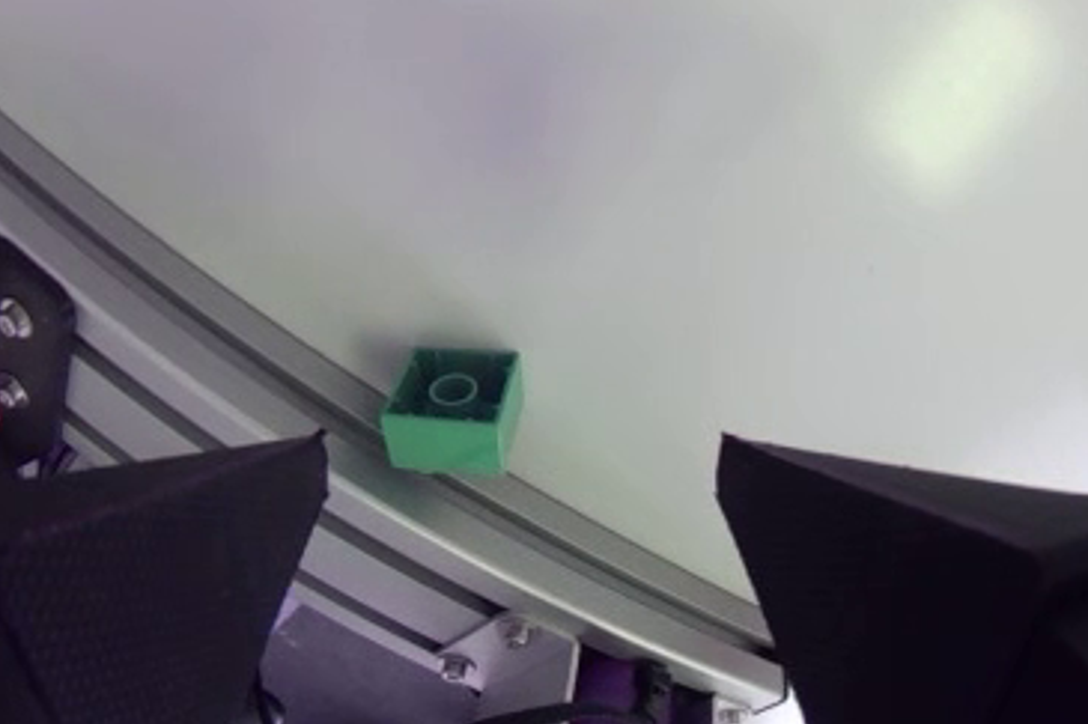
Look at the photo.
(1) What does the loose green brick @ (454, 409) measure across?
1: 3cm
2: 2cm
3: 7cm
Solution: 1
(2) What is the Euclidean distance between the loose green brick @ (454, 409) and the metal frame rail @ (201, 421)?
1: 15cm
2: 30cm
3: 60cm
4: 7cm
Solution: 4
